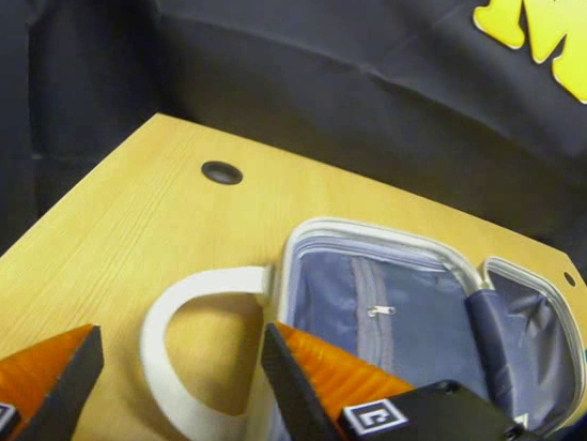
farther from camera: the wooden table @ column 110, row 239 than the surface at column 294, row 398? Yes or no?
yes
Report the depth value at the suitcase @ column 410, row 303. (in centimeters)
24 centimeters
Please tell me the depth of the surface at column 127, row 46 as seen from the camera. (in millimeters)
380 millimeters
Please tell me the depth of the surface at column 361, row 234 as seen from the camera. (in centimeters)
26 centimeters
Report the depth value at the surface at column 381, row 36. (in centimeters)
40 centimeters
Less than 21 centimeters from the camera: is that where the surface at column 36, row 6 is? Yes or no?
no
